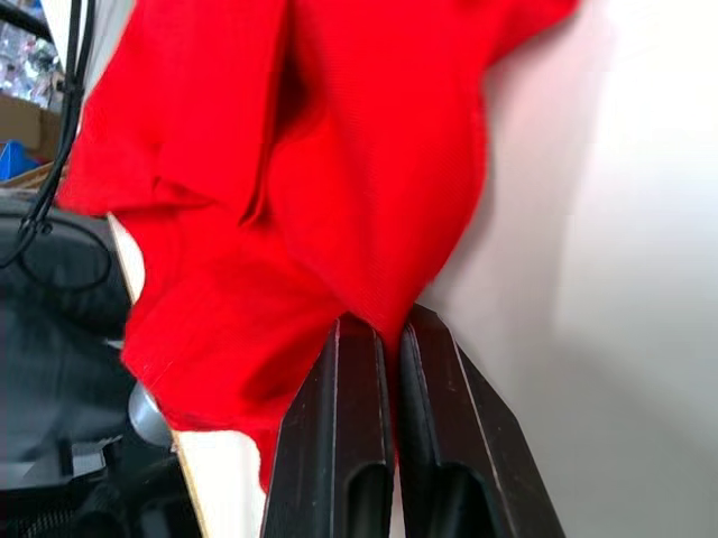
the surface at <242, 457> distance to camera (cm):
14
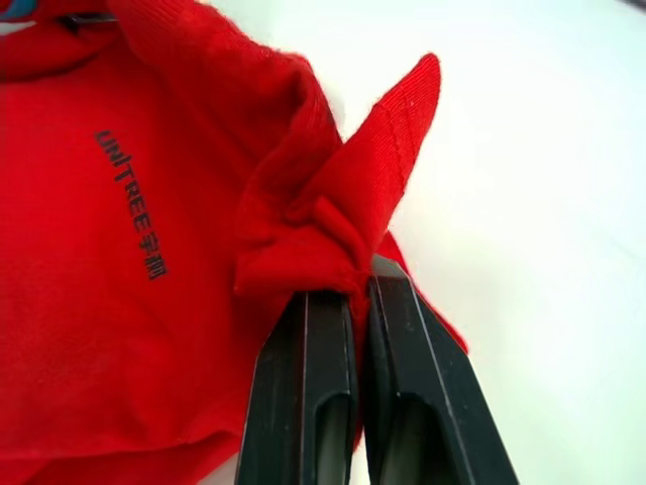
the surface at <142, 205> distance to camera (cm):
16
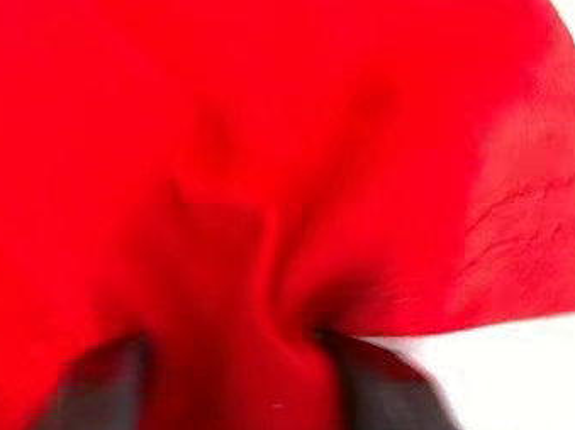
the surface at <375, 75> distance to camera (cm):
9
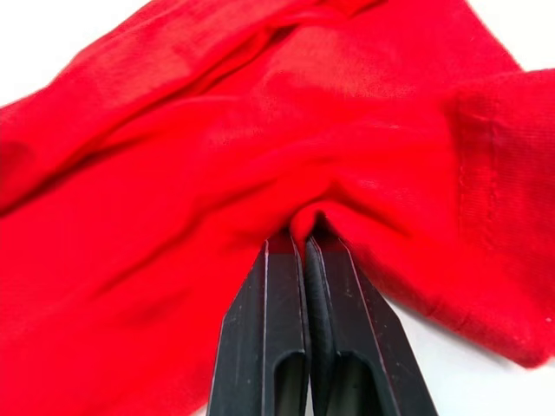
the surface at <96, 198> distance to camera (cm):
11
